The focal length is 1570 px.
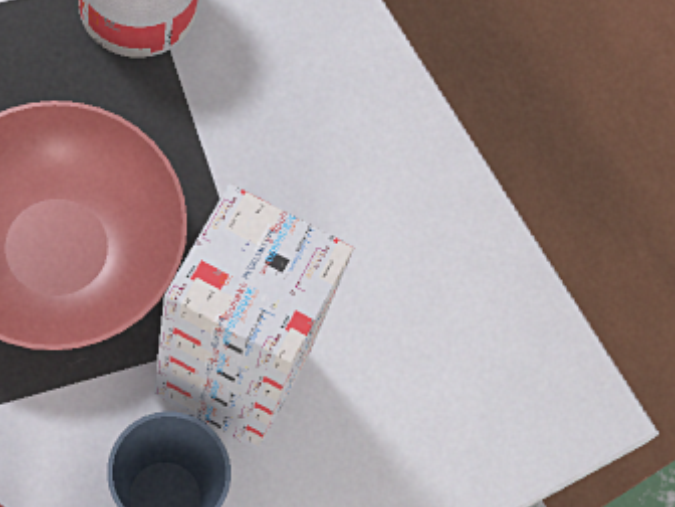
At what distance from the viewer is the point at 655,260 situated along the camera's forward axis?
121.5cm

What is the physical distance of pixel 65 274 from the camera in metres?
1.024

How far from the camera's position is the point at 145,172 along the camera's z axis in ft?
3.377

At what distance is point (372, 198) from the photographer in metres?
1.077

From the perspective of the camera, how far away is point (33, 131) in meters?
1.028

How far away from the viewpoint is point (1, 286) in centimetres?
101.4

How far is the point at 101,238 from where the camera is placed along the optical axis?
1.036m
